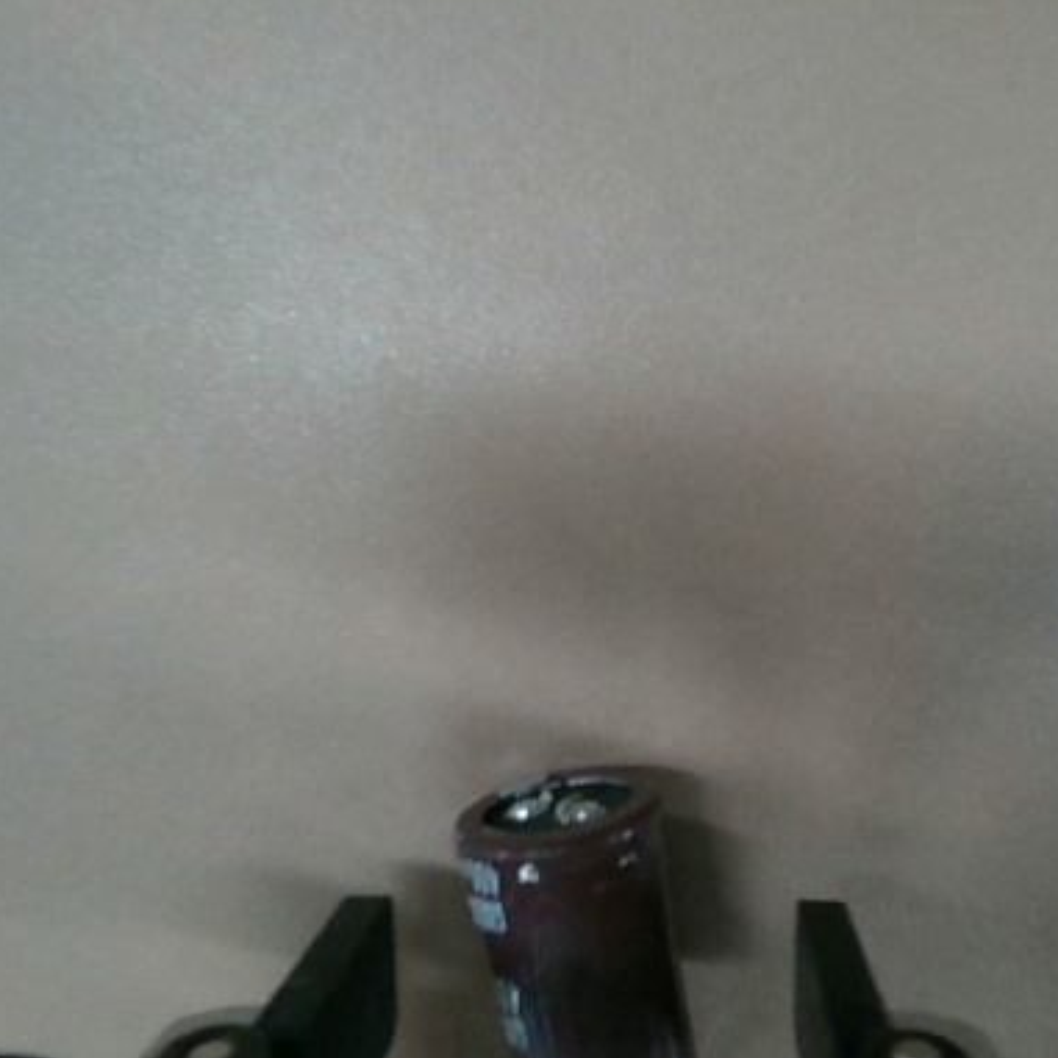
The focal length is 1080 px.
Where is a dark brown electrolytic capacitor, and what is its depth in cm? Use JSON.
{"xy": [590, 989], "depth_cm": 14.1}
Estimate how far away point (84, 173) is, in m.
0.15
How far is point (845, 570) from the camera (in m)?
0.16
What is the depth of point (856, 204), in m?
0.15
